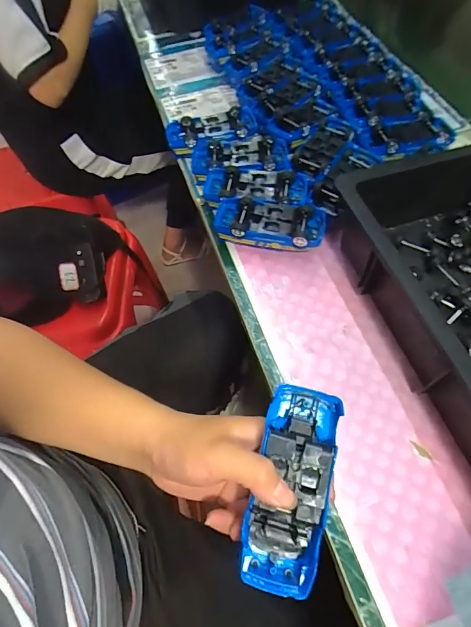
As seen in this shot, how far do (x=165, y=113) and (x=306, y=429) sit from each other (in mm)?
606

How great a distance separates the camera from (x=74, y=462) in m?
0.390

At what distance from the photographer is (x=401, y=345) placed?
0.394m

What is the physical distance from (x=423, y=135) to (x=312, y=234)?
26.3 centimetres

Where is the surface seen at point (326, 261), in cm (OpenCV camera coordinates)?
(11.5, -6.5, 45.7)

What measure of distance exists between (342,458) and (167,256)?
1.116 metres

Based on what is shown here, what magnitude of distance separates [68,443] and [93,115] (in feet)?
3.320

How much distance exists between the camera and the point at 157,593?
356mm

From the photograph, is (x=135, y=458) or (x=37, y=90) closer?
(x=135, y=458)

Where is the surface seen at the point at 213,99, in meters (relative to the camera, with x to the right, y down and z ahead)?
(-0.040, -0.386, 0.652)

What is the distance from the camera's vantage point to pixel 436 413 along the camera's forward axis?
35.9 centimetres

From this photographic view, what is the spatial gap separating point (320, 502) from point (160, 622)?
0.232m

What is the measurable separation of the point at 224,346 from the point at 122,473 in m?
0.242

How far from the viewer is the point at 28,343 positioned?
0.337m

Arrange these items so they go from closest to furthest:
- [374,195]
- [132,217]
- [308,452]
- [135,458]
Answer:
[308,452] < [135,458] < [374,195] < [132,217]

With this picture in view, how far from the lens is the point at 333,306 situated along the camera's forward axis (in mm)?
423

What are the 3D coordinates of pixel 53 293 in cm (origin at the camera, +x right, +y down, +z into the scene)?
(-31.0, -3.4, 61.8)

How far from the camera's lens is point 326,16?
80.0 centimetres

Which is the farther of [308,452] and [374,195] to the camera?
[374,195]

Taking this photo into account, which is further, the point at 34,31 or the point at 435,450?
the point at 34,31

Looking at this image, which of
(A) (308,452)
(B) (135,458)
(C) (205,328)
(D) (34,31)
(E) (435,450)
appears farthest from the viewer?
(D) (34,31)

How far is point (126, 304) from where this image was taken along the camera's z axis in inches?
29.97

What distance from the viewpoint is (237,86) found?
0.638 m
